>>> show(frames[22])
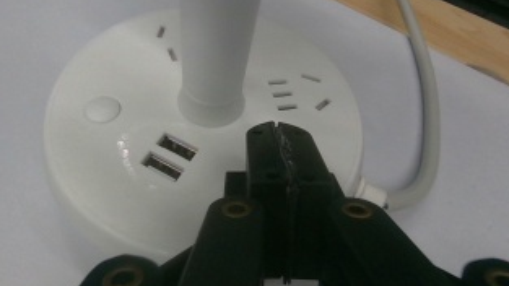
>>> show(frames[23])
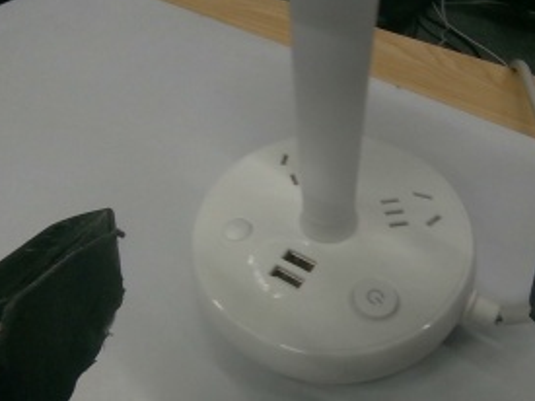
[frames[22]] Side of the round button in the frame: left.
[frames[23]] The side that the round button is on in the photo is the right.
